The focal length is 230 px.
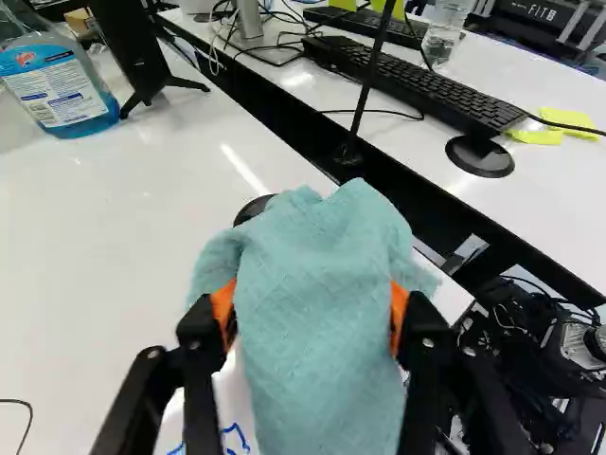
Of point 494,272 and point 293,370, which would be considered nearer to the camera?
point 293,370

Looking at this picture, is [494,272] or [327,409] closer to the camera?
[327,409]

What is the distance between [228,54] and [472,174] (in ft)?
1.80

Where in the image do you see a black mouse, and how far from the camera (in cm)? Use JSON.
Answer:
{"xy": [480, 156], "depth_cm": 30.3}

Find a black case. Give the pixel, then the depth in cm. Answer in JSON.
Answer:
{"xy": [548, 18], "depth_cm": 210.1}

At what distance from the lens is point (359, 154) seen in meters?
0.34

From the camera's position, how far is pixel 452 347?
4.23 inches

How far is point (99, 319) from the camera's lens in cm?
19.4

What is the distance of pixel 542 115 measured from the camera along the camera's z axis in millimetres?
366

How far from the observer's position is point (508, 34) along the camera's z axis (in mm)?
2428

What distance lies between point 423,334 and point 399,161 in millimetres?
252

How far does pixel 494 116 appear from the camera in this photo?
1.051 ft

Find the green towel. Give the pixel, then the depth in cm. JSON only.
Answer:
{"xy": [317, 304], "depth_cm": 12.5}

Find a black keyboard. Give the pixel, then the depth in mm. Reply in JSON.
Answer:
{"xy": [417, 86], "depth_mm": 355}

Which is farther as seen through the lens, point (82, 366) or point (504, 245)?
point (504, 245)

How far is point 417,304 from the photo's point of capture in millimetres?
121

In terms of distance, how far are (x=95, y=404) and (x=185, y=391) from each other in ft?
0.45

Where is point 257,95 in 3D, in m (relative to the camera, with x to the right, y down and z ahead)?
(-0.114, -0.295, 0.469)

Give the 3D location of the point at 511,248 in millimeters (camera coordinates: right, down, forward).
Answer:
(220, 13, 245)

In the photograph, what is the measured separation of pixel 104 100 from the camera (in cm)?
33.0

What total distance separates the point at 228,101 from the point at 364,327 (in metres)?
0.43
